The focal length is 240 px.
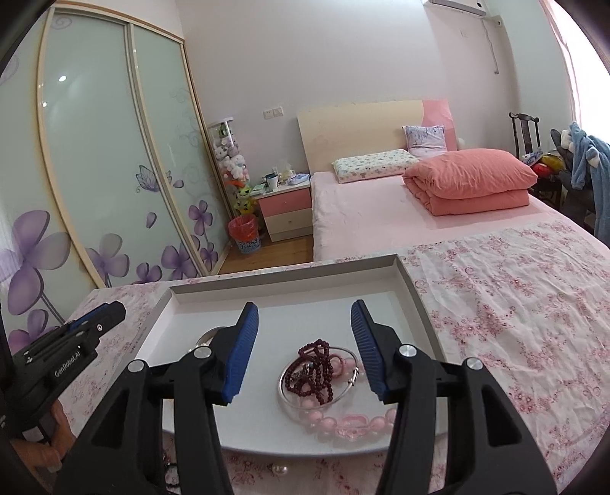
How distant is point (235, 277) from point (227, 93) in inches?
86.09

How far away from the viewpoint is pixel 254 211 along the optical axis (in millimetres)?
2110

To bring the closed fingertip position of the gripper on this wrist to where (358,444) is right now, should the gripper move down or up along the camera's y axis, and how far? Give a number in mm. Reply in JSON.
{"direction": "down", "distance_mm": 108}

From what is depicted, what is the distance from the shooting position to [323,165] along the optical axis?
6.667ft

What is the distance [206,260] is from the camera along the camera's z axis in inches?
68.72

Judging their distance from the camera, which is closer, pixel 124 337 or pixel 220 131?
pixel 124 337

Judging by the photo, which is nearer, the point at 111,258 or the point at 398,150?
the point at 111,258

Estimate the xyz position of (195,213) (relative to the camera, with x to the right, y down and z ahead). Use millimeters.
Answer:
(-863, -271, 1709)

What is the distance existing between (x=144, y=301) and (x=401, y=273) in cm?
43.3

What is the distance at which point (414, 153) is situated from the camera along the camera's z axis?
5.657 ft

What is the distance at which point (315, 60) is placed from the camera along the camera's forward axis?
1.62 m

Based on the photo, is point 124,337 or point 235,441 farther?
point 124,337

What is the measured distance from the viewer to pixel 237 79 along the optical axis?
171.3 cm

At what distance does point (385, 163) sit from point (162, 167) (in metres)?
1.59

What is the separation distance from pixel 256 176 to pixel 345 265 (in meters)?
2.10

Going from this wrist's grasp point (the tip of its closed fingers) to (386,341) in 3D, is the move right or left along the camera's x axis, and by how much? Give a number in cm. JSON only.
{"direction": "right", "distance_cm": 3.0}

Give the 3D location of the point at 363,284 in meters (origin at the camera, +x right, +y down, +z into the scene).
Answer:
(0.071, 0.045, 0.277)

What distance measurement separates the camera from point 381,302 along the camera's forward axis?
250 millimetres

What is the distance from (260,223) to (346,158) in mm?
970

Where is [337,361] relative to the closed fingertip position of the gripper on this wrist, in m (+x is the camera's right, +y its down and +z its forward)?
(0.027, 0.062, 0.055)

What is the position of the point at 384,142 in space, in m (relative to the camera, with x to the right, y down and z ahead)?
(0.720, -0.951, 1.896)

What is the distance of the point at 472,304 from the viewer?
8.09 inches

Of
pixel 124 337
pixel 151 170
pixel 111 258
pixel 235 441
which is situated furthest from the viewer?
pixel 151 170

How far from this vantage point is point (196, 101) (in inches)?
69.73

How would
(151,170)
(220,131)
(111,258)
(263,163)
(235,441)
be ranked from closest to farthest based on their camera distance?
1. (235,441)
2. (111,258)
3. (151,170)
4. (220,131)
5. (263,163)

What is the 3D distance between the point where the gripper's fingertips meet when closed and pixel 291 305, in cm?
15.6

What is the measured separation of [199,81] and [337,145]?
150.6cm
